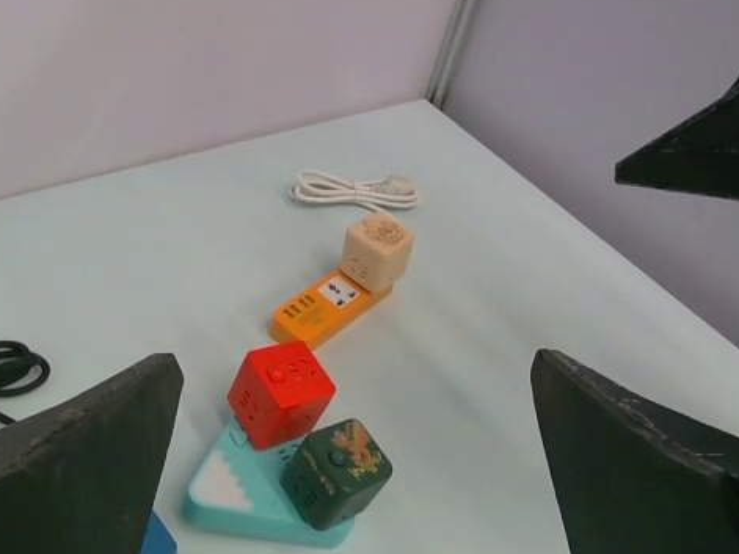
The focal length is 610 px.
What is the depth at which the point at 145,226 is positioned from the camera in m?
0.70

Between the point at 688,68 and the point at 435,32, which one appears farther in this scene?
the point at 435,32

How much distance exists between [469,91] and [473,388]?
58.1 centimetres

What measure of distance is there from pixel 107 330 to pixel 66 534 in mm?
540

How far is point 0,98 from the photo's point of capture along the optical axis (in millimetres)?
606

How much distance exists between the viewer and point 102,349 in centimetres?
57.4

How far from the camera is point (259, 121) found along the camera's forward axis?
0.86m

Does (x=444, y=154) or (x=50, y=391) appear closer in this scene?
(x=50, y=391)

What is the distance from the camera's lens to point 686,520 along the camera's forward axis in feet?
0.26

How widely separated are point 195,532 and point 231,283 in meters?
0.28

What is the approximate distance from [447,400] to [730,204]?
0.47 m

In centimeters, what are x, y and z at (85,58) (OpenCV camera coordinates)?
(-29.6, -22.7, 63.7)

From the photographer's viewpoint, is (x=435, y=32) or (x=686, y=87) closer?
(x=686, y=87)

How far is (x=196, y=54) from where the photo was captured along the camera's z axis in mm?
723

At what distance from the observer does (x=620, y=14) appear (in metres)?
0.82

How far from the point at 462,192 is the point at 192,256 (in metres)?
0.40

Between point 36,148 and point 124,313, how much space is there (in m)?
0.22

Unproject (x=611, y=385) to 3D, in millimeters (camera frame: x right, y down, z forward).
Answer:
(47, 21, 119)

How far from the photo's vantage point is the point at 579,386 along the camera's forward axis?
0.392 ft

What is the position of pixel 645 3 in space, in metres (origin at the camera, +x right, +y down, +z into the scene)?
(0.352, -0.348, 0.791)

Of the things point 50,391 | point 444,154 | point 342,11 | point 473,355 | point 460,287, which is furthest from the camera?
point 444,154

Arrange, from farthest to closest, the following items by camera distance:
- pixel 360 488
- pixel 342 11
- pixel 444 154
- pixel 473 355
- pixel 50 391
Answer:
pixel 444 154 > pixel 342 11 > pixel 473 355 > pixel 50 391 > pixel 360 488

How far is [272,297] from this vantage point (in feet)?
2.19
